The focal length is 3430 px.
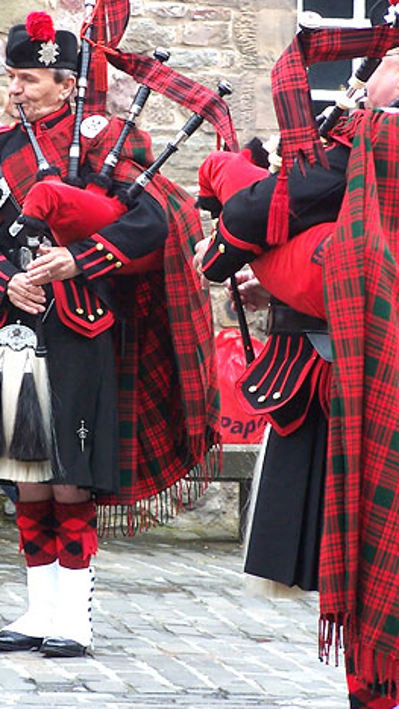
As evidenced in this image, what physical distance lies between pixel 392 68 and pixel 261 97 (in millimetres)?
9698

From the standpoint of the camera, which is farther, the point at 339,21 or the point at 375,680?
the point at 339,21

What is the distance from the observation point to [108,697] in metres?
9.94

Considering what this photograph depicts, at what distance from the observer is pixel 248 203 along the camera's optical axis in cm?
763

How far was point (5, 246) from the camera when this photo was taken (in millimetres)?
11103

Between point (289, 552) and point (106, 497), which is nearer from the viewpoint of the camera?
point (289, 552)

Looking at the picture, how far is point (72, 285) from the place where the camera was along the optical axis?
1082 centimetres

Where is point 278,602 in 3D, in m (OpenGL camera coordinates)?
(0.32, -0.99, -13.78)

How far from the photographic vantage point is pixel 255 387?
7.82 m

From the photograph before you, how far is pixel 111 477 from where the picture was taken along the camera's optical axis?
11025mm

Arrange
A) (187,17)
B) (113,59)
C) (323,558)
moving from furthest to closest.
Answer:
(187,17) > (113,59) > (323,558)

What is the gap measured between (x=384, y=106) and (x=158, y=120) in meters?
9.61

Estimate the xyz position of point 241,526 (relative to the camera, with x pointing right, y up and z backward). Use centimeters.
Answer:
(21, -85, -1704)

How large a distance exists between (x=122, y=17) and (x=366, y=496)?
449 cm

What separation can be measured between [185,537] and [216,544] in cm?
27

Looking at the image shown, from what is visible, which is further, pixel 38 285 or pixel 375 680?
pixel 38 285

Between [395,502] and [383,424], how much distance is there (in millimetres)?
163

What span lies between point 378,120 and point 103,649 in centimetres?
439

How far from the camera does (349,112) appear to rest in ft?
25.2

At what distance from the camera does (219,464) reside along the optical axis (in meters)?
11.6

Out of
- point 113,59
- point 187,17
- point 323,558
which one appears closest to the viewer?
point 323,558

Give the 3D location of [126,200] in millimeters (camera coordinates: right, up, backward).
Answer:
(-233, 493, -10996)

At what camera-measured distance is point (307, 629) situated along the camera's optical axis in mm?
12643
